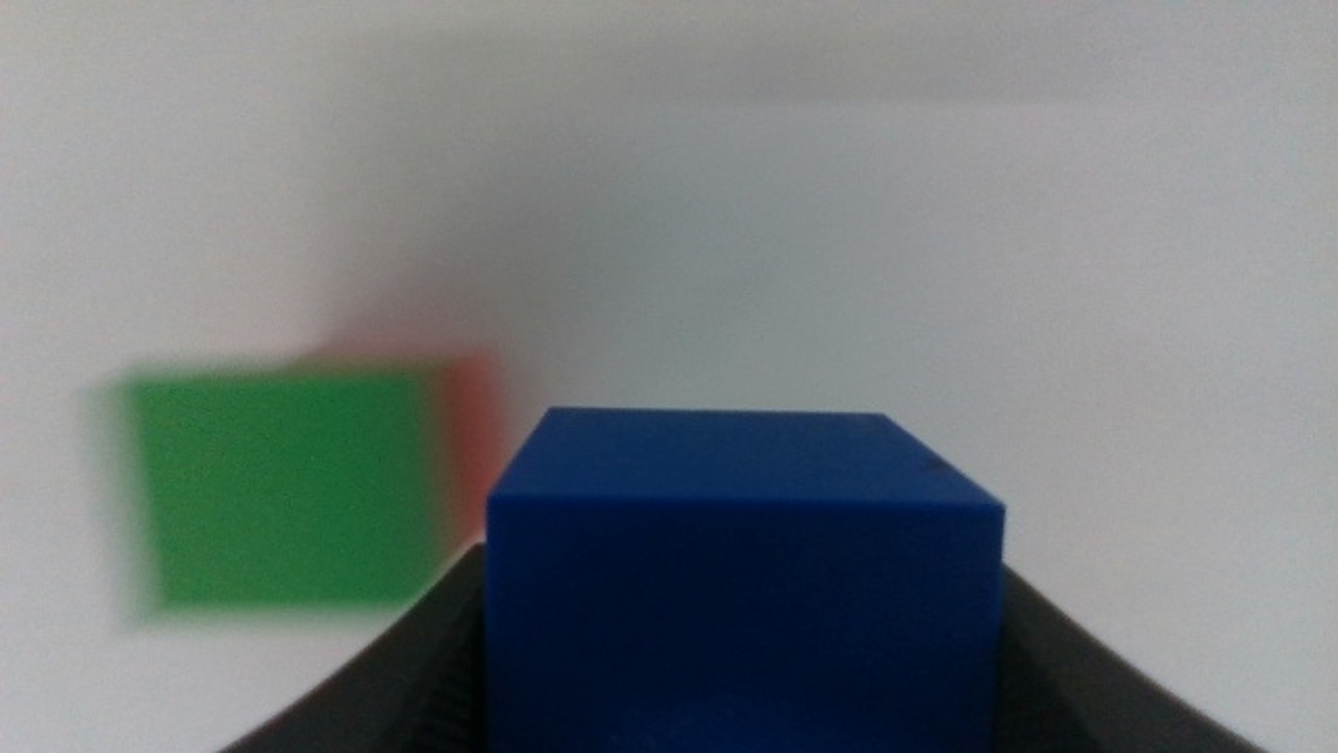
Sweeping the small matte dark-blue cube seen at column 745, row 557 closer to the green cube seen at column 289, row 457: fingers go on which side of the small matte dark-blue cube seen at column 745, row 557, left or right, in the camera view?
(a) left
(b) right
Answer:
(b)
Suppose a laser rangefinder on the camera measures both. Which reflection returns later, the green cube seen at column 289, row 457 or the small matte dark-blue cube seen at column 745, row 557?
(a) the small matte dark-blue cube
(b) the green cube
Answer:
(b)
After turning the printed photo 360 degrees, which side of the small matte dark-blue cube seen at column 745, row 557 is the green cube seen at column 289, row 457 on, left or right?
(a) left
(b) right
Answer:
(a)
